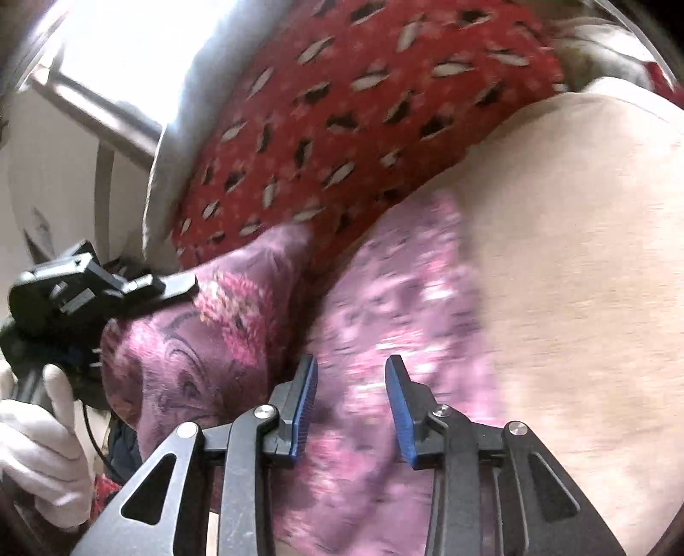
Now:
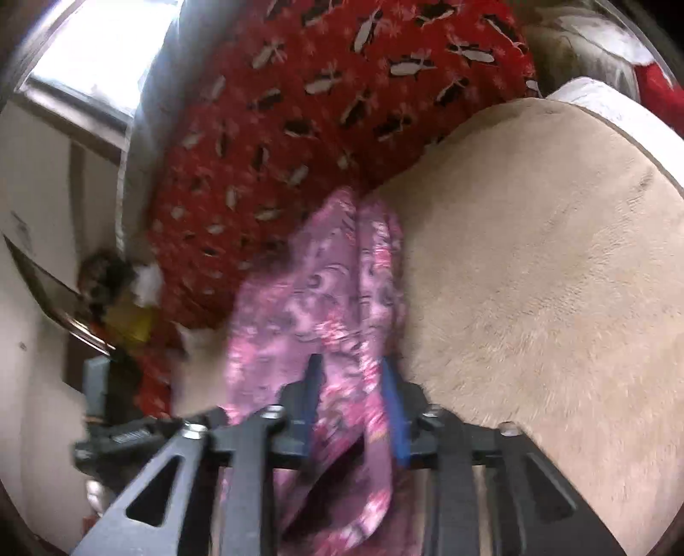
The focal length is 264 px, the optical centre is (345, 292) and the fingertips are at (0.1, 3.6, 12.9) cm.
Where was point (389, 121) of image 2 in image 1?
[433, 120]
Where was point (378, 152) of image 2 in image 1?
[423, 151]
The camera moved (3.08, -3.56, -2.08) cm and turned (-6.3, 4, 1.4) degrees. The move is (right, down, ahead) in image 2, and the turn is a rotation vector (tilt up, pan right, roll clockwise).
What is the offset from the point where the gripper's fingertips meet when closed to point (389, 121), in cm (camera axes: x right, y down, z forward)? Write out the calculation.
Match in image 1: (433, 120)
Lens distortion: too large to triangulate
Estimated depth ≈ 24.8 cm
Right of the camera ≈ 4.9 cm
Down from the camera ≈ -19.3 cm
Offset = (right, down, depth) - fingertips = (4.9, -19.3, 24.8) - (0.1, 3.6, 12.9) = (4.8, -22.9, 11.9) cm
Is that point where the fingertips would close? no
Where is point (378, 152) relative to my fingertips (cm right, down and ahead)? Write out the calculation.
Match in image 1: (423, 151)
Lens distortion: too large to triangulate
Estimated depth ≈ 28.2 cm
Right of the camera ≈ 3.9 cm
Down from the camera ≈ -16.8 cm
Offset = (right, down, depth) - fingertips = (3.9, -16.8, 28.2) - (0.1, 3.6, 12.9) = (3.8, -20.4, 15.3) cm
Is that point where the fingertips would close? no
